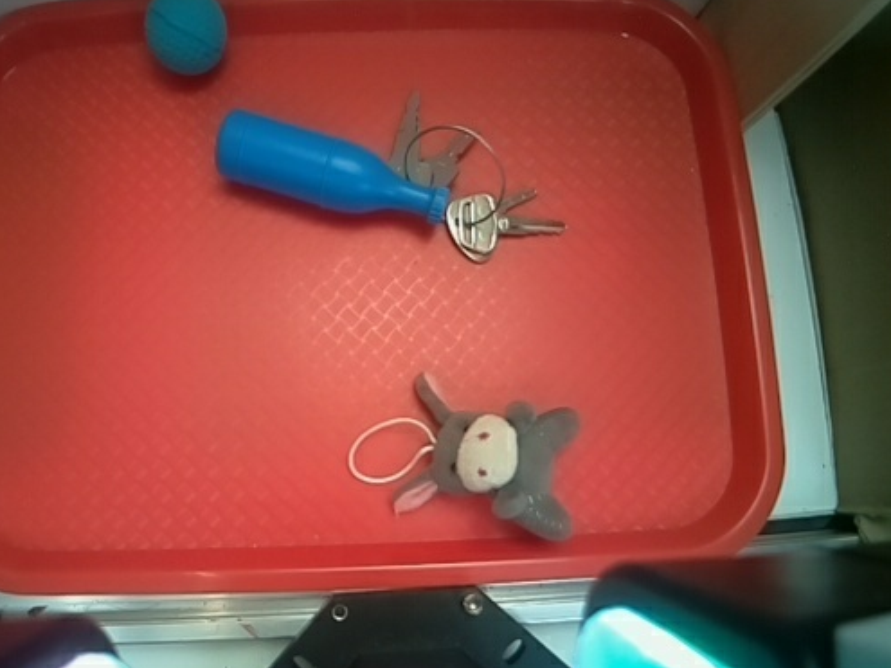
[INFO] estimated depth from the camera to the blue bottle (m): 0.30
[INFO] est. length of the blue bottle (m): 0.12
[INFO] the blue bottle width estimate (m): 0.03
